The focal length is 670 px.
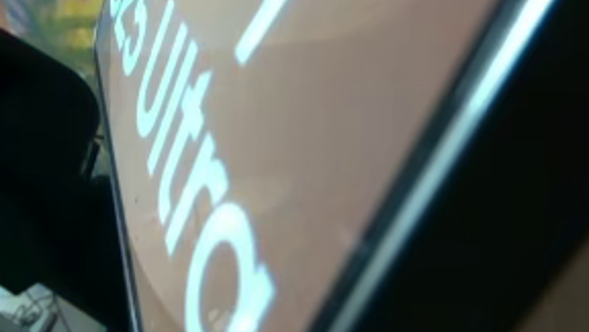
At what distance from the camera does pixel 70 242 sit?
0.946 feet

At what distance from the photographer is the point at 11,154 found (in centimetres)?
26.9

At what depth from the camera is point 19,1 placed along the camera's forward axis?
111.8cm

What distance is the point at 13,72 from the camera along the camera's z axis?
0.905ft

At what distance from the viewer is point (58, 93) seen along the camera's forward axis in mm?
290

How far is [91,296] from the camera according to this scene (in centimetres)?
29.8
